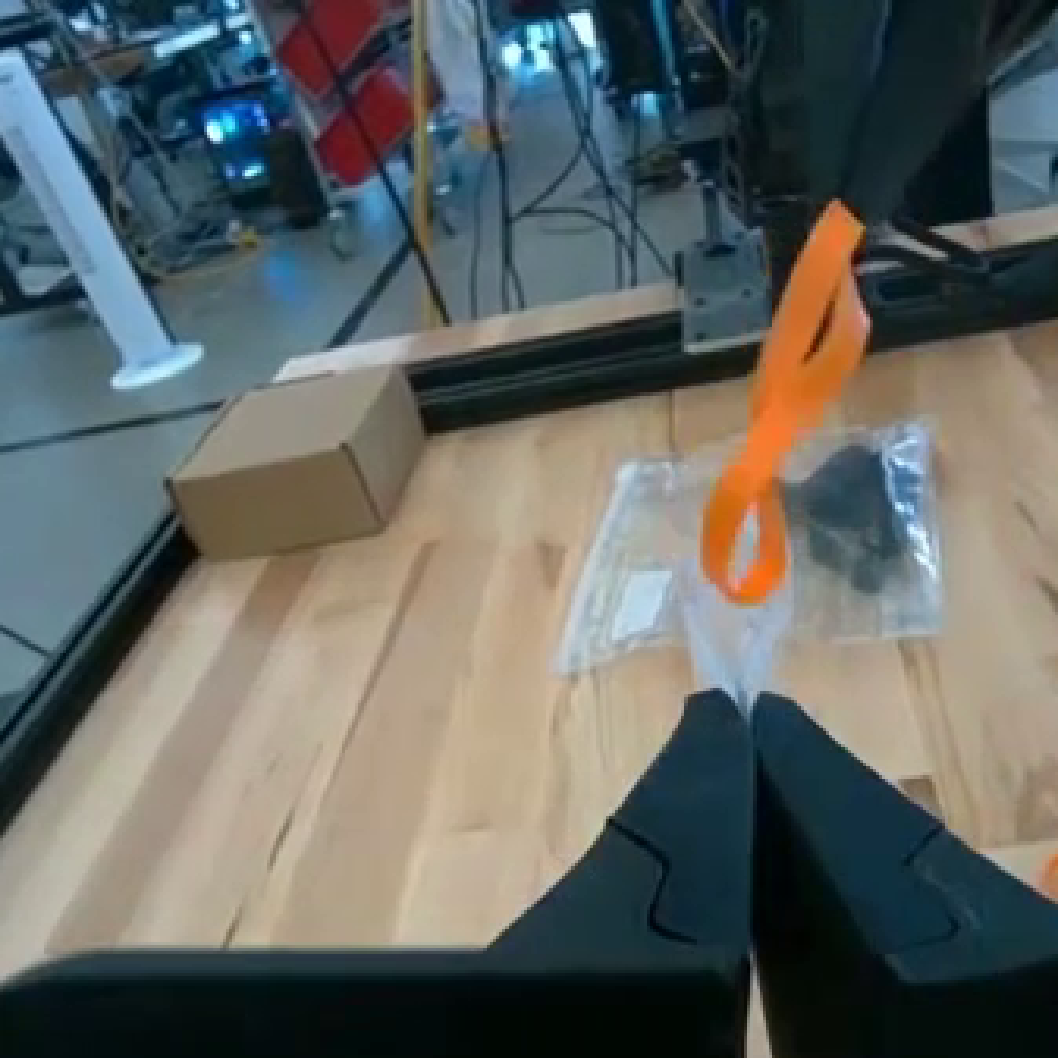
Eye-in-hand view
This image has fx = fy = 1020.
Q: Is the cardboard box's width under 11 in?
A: yes
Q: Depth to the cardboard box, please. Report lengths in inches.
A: 20.5
